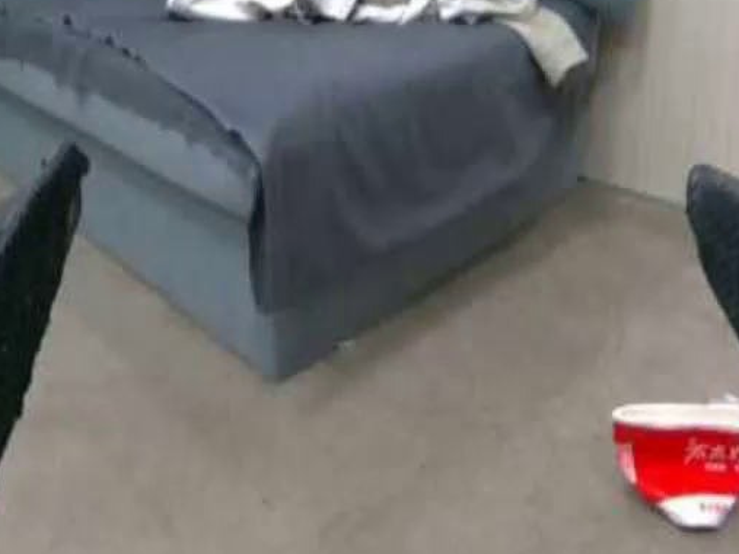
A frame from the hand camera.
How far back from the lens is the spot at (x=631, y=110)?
roughly 126.6 cm
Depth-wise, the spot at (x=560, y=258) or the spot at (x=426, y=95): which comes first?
the spot at (x=426, y=95)
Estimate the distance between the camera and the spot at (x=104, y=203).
roughly 115.2 cm
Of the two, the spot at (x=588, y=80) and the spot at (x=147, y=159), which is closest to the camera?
the spot at (x=147, y=159)
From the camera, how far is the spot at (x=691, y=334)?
roughly 96.1 cm
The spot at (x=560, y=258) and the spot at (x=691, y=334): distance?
roughly 22.6 cm
